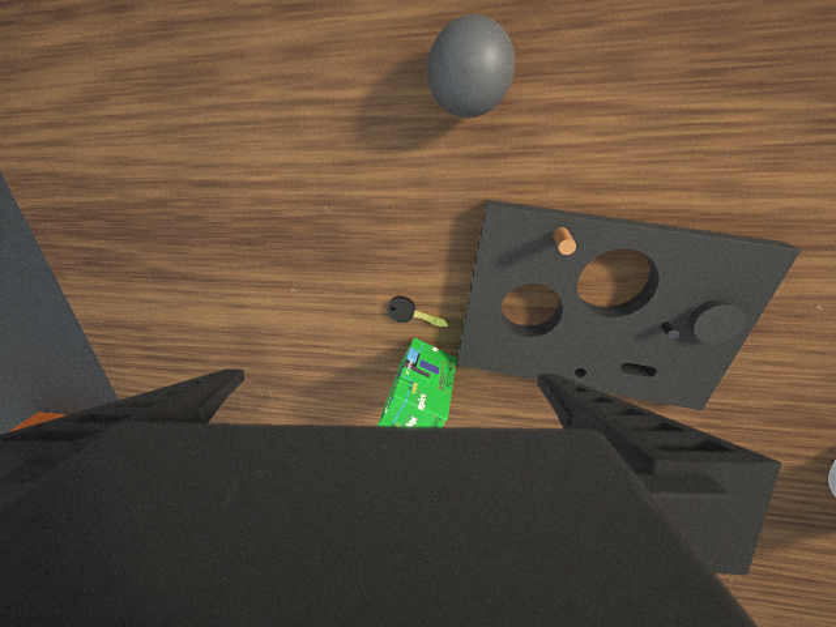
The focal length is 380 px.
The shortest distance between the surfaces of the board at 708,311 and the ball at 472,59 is 0.043 m.
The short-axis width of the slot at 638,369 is 0.008 m.
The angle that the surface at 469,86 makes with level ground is 24 deg.
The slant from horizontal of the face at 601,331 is 0 deg.
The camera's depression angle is 60 deg.
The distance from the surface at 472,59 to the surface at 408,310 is 0.147 m.
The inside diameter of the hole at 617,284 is 0.042 m.
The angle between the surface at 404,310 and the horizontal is 0 deg.
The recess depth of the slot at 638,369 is 0.010 m.
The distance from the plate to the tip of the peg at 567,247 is 0.022 m.
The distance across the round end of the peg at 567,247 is 0.008 m.
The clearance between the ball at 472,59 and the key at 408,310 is 0.114 m.
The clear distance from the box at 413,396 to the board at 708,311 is 0.003 m.
